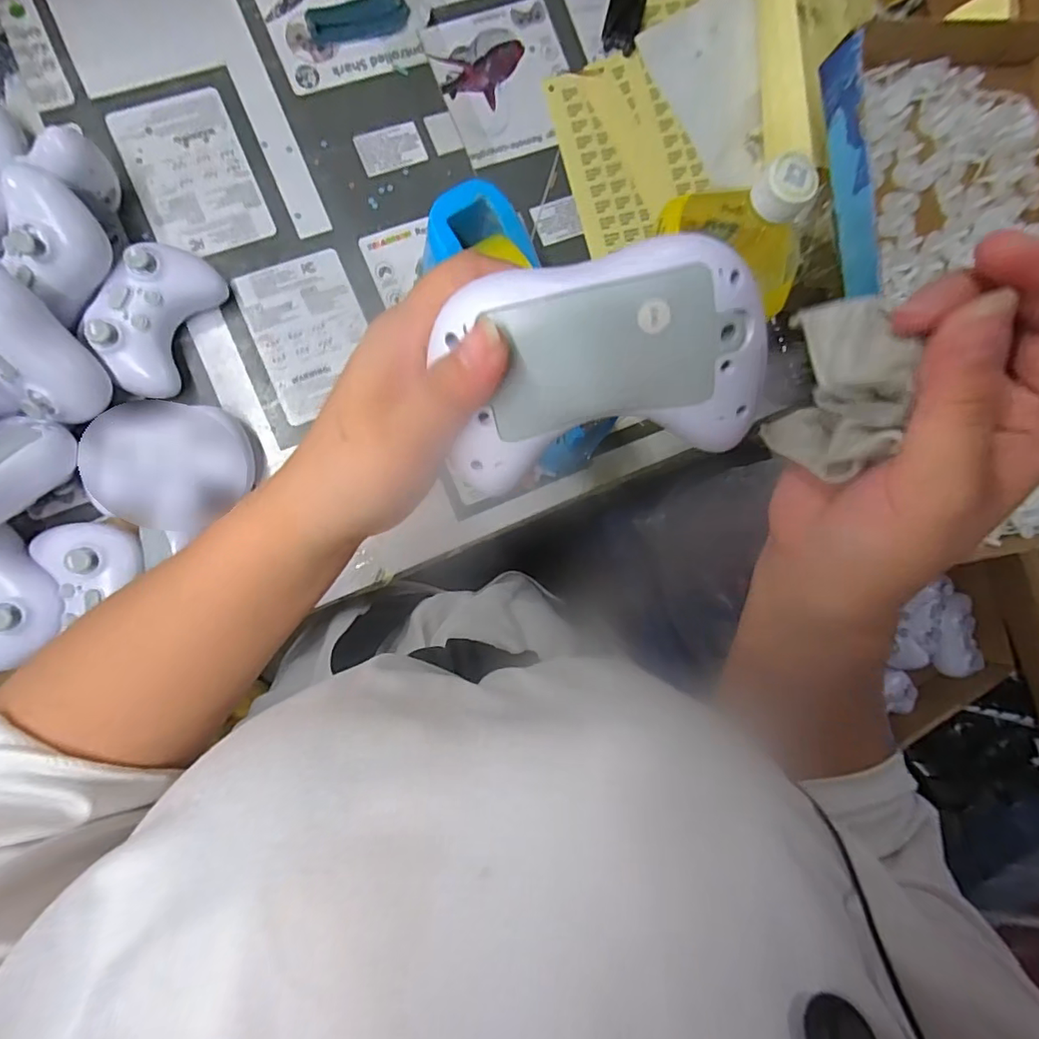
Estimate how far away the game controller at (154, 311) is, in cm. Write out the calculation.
Edges: (185, 250), (116, 385)
Actual span ≈ 11.5 cm
Span in the image = sqrt((185 - 116)^2 + (385 - 250)^2) = 152 px
Focal length ≈ 530 px
Depth = focal length * actual span / span in the image = 530 * 11.5 / 152 = 40.1 cm
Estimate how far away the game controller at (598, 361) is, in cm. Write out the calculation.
Edges: (428, 364), (761, 297)
Actual span ≈ 11.3 cm
Span in the image = sqrt((761 - 428)^2 + (364 - 297)^2) = 340 px
Depth = focal length * actual span / span in the image = 530 * 11.3 / 340 = 17.6 cm
